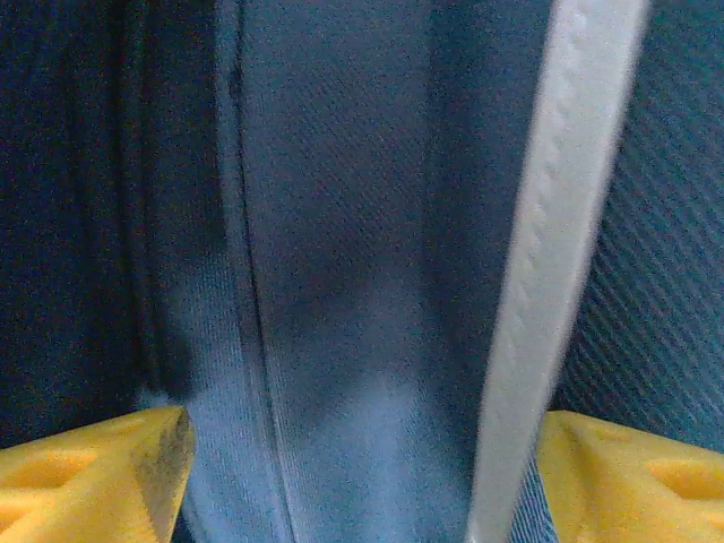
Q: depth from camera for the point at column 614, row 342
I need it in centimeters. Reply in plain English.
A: The camera depth at the point at column 614, row 342 is 8.3 centimeters.
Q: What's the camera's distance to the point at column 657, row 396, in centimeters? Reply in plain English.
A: The image puts the point at column 657, row 396 at a depth of 8.2 centimeters.
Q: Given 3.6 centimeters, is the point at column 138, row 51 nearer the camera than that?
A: nope
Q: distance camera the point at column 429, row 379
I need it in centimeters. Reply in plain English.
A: In this image, the depth of the point at column 429, row 379 is roughly 10.2 centimeters.
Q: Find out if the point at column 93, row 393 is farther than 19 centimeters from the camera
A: nope
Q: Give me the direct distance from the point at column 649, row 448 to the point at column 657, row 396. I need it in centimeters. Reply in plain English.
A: From the point at column 649, row 448 to the point at column 657, row 396 it is 1.3 centimeters.
